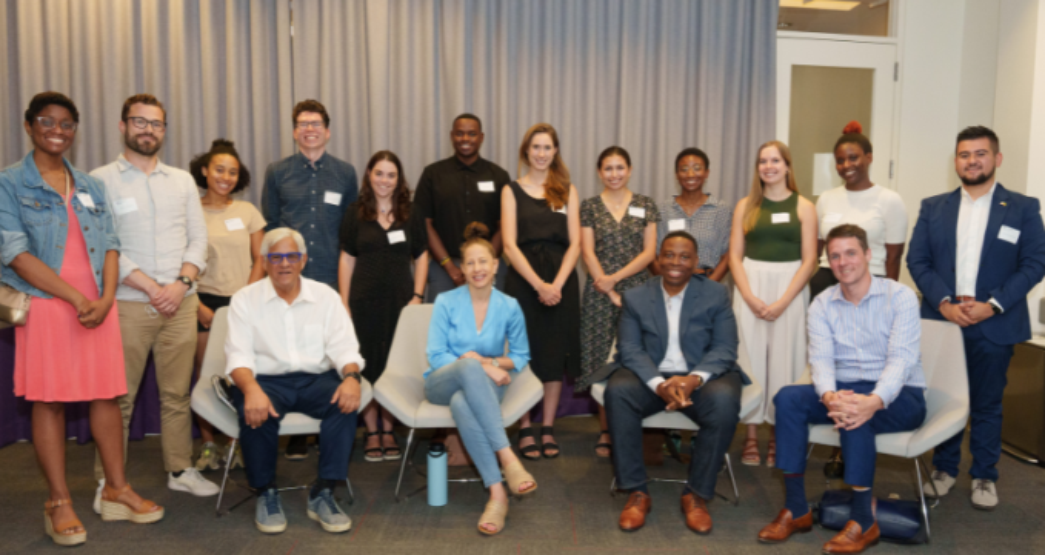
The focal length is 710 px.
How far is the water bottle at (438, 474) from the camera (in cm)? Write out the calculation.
Edge pixels: (437, 442), (437, 506)
Actual size ≈ 30.2 cm
Size in the image = 506 - 442 = 64 px
Distance = focal length * actual size / size in the image = 710 * 30.2 / 64 = 335.0 cm
